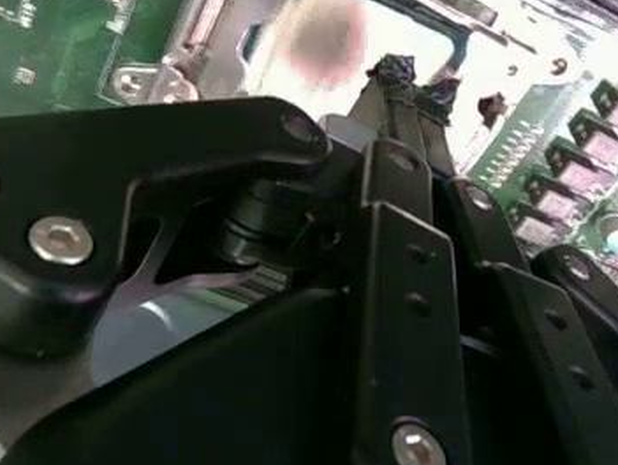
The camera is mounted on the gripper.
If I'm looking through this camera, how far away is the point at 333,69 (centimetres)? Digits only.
16.6
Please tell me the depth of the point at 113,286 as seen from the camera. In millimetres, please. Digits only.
73
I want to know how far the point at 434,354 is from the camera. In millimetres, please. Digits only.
77
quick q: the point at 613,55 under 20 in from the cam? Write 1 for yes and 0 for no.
1
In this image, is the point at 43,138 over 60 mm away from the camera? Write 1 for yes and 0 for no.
1
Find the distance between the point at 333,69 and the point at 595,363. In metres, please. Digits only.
0.101
